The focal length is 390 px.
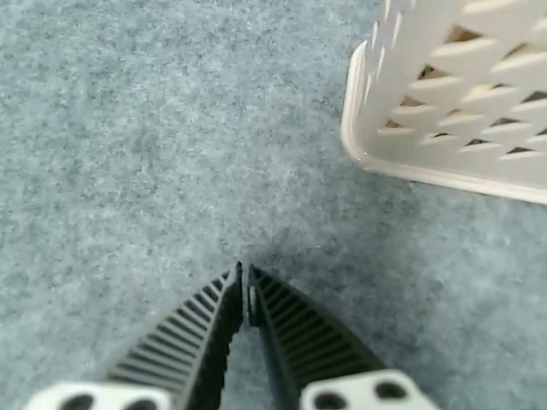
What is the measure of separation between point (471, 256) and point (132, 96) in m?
0.164

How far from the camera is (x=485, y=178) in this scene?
16.5 cm

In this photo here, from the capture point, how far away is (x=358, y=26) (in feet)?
0.606

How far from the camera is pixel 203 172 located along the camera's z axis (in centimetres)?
17.1

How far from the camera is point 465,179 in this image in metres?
0.166

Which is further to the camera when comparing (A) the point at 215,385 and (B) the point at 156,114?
(B) the point at 156,114

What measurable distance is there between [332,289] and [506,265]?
0.074 metres

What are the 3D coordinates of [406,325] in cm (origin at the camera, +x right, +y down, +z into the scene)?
(5.8, 5.0, 16.0)

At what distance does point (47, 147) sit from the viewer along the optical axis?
17.0 cm

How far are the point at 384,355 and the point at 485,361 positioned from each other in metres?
0.042

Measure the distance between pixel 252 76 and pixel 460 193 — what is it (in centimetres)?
10.6

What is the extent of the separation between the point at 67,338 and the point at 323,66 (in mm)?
162

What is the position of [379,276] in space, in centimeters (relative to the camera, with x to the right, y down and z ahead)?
(4.7, 3.1, 16.3)

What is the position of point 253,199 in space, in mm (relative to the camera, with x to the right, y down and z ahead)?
(-6, -1, 169)

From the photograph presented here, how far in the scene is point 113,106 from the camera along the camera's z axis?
17.5cm

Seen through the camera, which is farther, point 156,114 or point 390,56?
point 156,114

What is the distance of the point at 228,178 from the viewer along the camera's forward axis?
0.171 meters

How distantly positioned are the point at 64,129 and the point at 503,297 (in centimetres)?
20.2

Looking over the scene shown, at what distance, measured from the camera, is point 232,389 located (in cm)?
15.3

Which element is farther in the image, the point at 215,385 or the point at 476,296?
the point at 476,296

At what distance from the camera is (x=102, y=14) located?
182 millimetres
